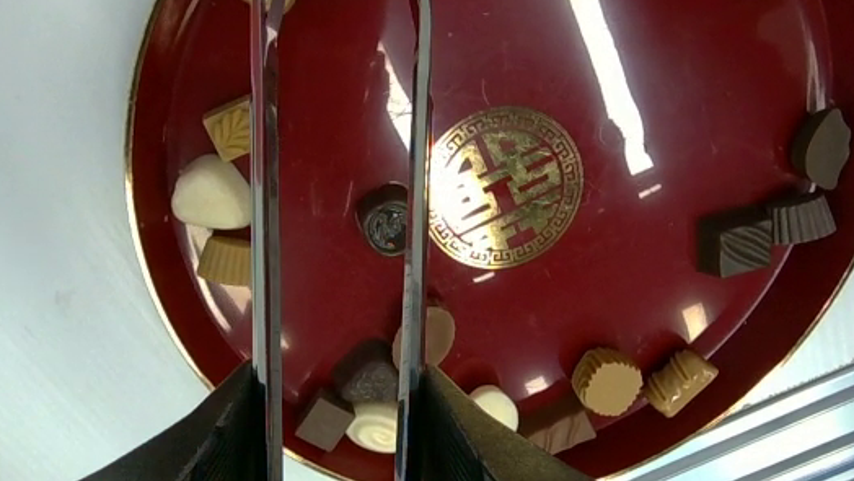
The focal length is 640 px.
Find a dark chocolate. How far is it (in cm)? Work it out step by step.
Location: (735, 240)
Endpoints: (735, 211), (735, 274)
Span in pixels = 274 - 211 = 63 px
Actual span ≈ 2.7 cm
Distance = focal length * actual span / span in pixels = 640 * 2.7 / 63 = 27.4 cm
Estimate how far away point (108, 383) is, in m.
0.31
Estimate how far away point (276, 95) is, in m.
0.25
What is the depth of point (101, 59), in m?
0.25
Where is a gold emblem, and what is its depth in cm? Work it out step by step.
Location: (507, 163)
Endpoints: (504, 268), (508, 108)
Span in pixels = sqrt((508 - 504)^2 + (268 - 108)^2) = 160 px
Actual span ≈ 6.9 cm
Distance = focal length * actual span / span in pixels = 640 * 6.9 / 160 = 27.6 cm
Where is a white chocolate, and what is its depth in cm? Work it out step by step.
Location: (211, 193)
Endpoints: (173, 192), (250, 192)
Span in pixels = 250 - 173 = 77 px
Actual span ≈ 3.0 cm
Distance = focal length * actual span / span in pixels = 640 * 3.0 / 77 = 24.9 cm
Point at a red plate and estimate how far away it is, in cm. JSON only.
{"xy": [587, 17], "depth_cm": 24.5}
